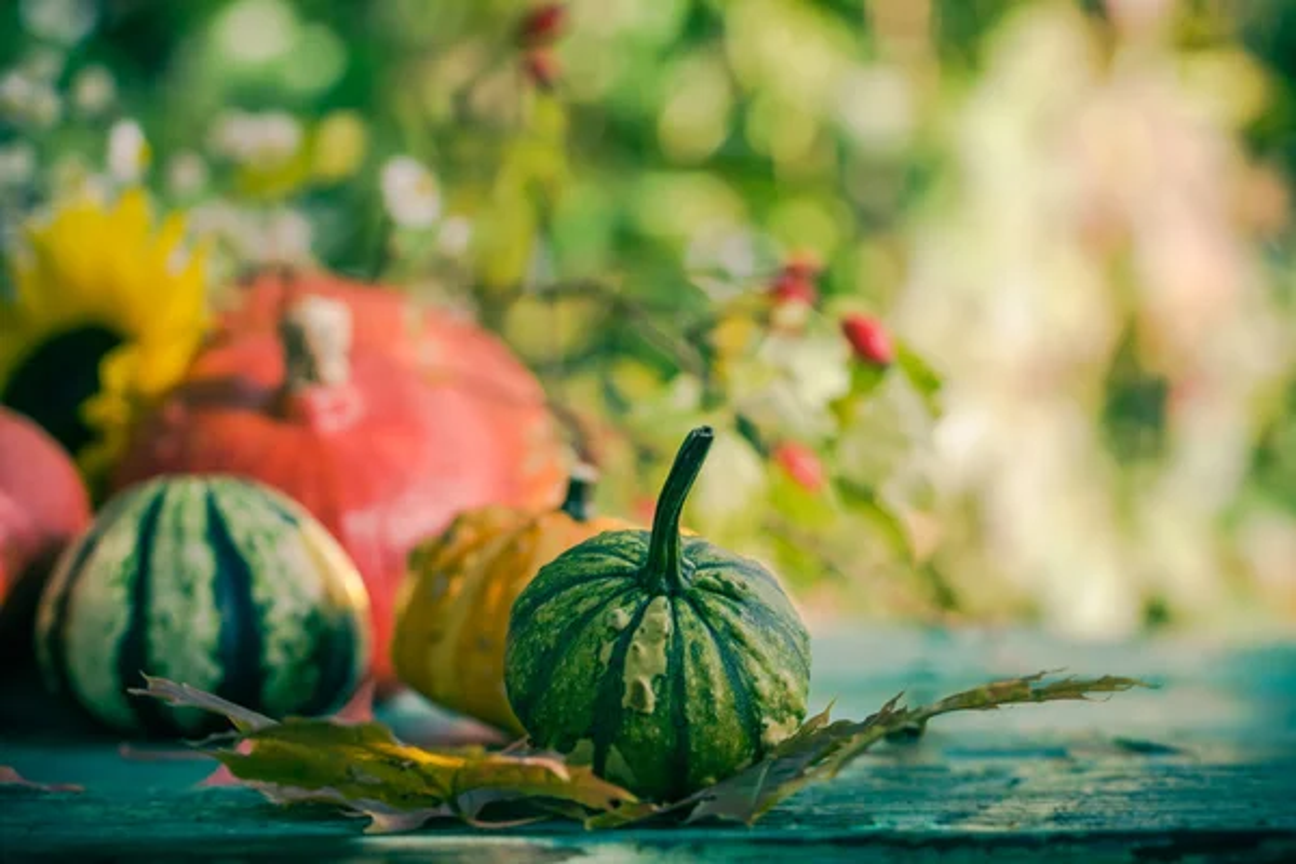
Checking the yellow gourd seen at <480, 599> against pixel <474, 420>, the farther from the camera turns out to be pixel <474, 420>.
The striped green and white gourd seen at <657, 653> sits 59 cm from the camera.
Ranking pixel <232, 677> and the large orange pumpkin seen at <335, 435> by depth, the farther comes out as the large orange pumpkin seen at <335, 435>.
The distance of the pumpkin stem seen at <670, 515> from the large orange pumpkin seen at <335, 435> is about 26 cm.
